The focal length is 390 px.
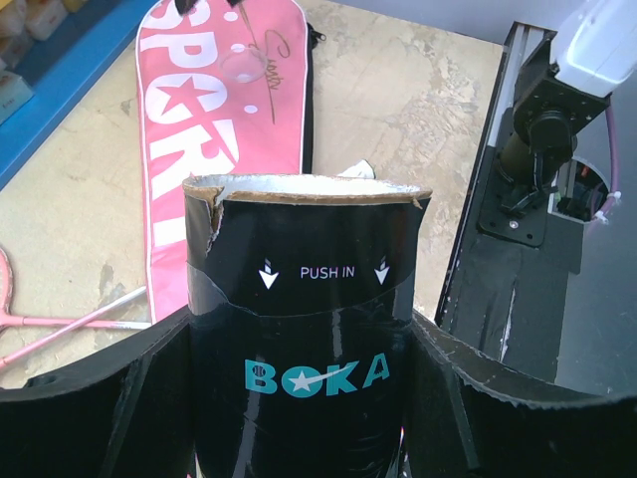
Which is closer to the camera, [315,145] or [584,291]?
[584,291]

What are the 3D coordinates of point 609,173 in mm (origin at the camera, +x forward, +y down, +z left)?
(464, -83, -345)

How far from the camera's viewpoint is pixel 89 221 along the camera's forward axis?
426mm

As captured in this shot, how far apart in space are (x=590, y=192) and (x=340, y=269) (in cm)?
48.4

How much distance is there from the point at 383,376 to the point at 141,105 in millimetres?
491

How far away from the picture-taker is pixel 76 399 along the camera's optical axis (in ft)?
0.206

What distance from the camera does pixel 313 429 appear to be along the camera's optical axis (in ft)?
0.296

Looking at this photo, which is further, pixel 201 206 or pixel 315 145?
pixel 315 145

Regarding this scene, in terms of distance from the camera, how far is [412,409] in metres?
0.103

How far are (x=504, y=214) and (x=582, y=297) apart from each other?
114 mm

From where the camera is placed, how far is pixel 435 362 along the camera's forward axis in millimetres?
88

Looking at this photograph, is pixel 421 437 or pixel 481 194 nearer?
pixel 421 437

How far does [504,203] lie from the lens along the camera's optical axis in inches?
16.99

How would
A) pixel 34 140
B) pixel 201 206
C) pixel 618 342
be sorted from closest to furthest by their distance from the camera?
1. pixel 201 206
2. pixel 618 342
3. pixel 34 140

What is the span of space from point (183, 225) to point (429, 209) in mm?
268

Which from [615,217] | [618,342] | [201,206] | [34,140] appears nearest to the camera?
[201,206]

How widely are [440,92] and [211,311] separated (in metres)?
0.529

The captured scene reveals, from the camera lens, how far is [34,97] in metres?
0.497

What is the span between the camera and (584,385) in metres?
0.350

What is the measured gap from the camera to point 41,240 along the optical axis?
414mm

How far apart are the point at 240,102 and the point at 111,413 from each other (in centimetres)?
45.6

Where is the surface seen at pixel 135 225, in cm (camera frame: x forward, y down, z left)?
(42.5, -1.8, 20.8)

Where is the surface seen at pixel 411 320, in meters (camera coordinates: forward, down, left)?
(0.105, 0.021, -0.024)
